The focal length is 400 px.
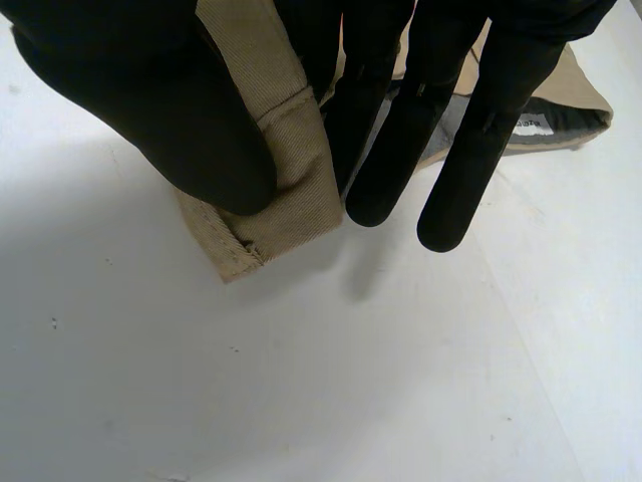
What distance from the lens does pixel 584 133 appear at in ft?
0.97

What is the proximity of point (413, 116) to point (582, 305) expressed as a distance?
0.592 ft

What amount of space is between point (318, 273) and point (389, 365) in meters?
0.05

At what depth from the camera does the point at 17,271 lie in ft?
0.37

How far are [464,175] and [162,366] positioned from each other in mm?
108

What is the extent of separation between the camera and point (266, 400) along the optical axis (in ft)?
0.43

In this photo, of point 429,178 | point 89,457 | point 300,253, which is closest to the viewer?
point 89,457

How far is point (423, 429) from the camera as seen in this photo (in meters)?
0.15

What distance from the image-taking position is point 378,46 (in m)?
0.12

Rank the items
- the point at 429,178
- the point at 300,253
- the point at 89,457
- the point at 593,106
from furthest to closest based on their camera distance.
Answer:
the point at 593,106 → the point at 429,178 → the point at 300,253 → the point at 89,457

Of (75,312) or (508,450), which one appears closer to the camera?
(75,312)

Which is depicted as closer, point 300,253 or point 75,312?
point 75,312

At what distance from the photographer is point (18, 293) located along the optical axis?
112mm

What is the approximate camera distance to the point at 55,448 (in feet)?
0.34

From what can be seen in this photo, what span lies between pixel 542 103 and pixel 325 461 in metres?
0.28

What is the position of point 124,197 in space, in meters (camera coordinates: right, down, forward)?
(-0.065, -0.014, 0.133)

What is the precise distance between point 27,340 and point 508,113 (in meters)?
0.15

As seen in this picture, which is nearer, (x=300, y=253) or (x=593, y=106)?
(x=300, y=253)

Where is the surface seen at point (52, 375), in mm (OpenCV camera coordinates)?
(-73, 38, 109)

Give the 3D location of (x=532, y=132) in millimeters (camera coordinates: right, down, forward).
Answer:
(148, -73, 270)

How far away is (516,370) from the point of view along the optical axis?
0.617 feet

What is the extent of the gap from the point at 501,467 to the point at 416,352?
0.06m

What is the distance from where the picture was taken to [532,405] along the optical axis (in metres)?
0.18
